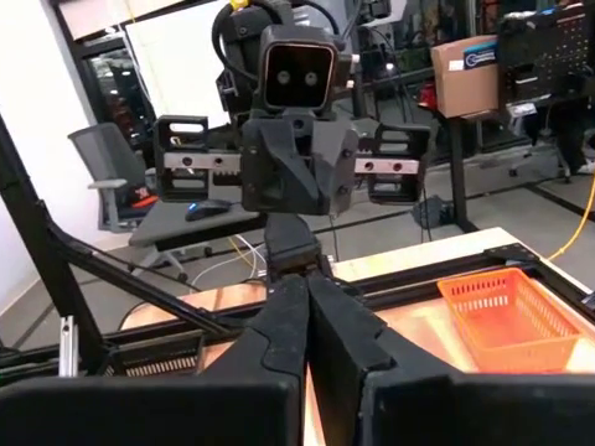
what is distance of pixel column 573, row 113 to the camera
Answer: 7.3 ft.
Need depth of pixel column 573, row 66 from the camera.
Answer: 6.5 ft.
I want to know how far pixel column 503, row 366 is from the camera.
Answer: 1.5 ft.
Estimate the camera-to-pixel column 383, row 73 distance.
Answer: 11.5 ft.
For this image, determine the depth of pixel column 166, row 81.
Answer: 9.5 ft.
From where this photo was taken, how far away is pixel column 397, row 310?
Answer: 2.1 ft.
